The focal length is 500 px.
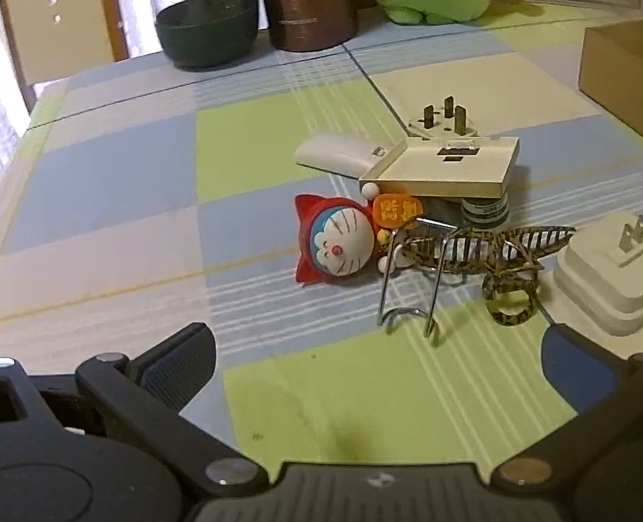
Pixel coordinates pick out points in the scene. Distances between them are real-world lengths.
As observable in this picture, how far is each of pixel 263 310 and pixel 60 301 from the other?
0.482 feet

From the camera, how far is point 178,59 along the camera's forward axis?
1.731 feet

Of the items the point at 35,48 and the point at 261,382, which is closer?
the point at 261,382

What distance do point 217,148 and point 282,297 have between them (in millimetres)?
180

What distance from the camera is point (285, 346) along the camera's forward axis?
0.885 feet

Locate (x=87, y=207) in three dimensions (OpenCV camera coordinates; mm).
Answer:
(-194, -39, 380)

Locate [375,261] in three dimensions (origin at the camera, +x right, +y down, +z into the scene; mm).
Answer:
(33, 0, 304)

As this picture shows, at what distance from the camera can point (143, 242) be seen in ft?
1.12

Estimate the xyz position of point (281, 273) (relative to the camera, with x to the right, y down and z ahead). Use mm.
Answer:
(-25, 8, 309)

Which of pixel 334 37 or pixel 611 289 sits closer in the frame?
pixel 611 289

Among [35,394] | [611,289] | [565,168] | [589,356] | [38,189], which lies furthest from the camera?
[38,189]

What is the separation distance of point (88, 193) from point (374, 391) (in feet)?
0.97

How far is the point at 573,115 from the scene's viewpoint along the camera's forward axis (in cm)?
39.0

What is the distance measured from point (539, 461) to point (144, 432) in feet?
0.20

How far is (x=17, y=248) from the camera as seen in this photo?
0.35 m

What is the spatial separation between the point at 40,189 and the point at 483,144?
1.258 feet

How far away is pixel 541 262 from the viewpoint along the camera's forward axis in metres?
0.28

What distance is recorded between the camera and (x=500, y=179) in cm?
26.5

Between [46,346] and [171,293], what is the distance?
9.3cm

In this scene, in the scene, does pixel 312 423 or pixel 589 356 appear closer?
pixel 589 356

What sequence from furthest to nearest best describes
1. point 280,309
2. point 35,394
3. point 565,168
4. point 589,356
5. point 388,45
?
point 388,45, point 565,168, point 280,309, point 589,356, point 35,394

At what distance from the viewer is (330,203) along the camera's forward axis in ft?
0.92

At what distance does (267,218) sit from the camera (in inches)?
13.63
